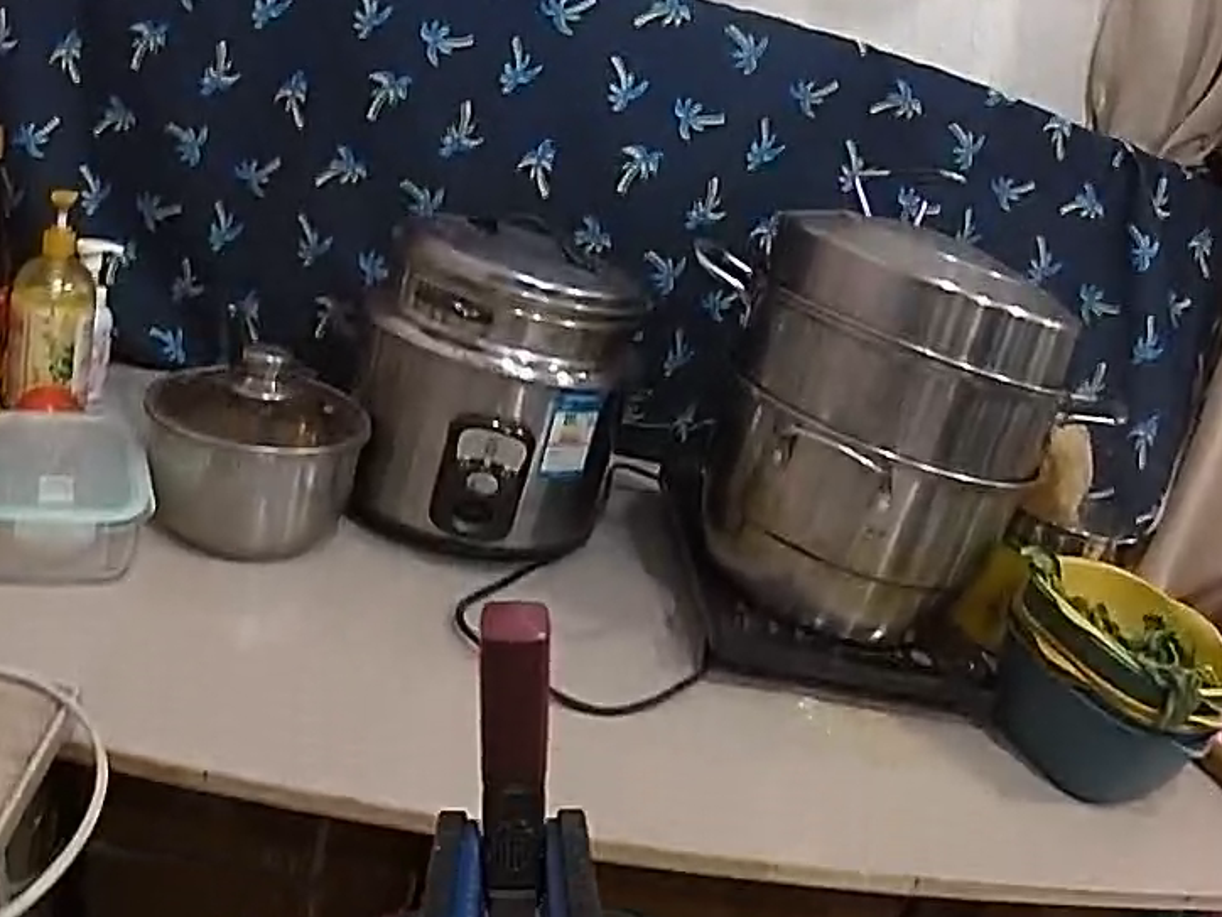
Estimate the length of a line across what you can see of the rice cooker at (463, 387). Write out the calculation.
Actual size ≈ 22.7 cm
Opposite edges: (360, 366), (620, 421)
Apparent size = √((620 - 360)² + (421 - 366)²) = 266 px
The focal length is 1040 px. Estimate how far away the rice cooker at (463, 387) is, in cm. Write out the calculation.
Distance from the camera = focal length × actual size / apparent size = 1040 × 22.7 / 266 = 88.8 cm
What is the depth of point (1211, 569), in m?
1.05
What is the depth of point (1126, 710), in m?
0.72
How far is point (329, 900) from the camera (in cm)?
81.8
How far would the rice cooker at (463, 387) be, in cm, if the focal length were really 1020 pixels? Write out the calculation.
Distance from the camera = focal length × actual size / apparent size = 1020 × 22.7 / 266 = 87.0 cm
